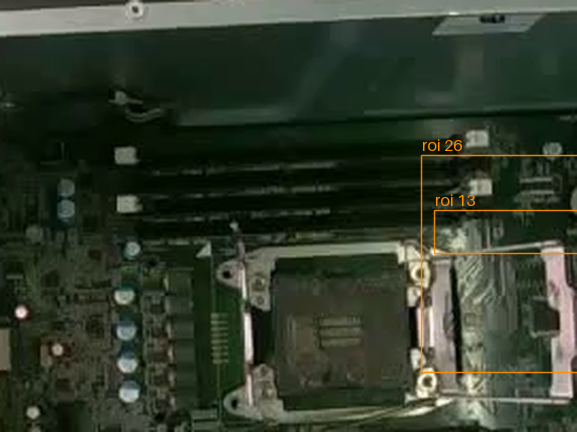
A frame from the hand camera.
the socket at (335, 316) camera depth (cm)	36.6
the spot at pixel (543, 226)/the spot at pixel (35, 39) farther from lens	spot at pixel (543, 226)
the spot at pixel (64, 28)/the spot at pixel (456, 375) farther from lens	spot at pixel (456, 375)
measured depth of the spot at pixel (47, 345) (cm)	34.4
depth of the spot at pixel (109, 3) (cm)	21.8
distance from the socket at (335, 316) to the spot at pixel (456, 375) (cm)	5.9
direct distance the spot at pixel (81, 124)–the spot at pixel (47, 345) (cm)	9.4
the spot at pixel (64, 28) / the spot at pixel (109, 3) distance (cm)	1.3
